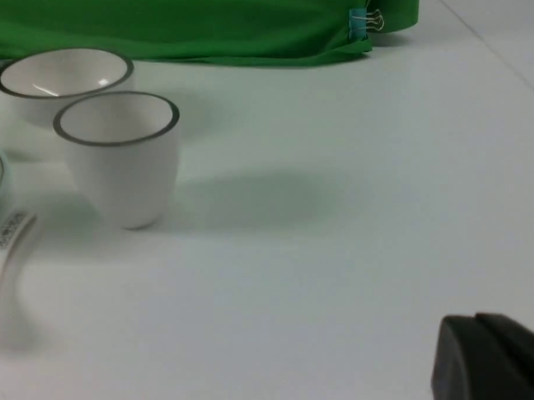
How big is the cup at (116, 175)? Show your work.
Physical size: about 9.3 cm
Edges: (116, 91), (116, 225)
Apparent size = 225 - 91 = 134 px
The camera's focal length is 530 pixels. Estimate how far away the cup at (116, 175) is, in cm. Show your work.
Depth = focal length * physical size / apparent size = 530 * 9.3 / 134 = 36.8 cm
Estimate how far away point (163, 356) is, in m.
0.288
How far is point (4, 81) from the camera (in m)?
0.447
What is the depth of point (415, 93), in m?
0.577
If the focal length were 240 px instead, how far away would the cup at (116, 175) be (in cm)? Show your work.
Depth = focal length * physical size / apparent size = 240 * 9.3 / 134 = 16.7 cm
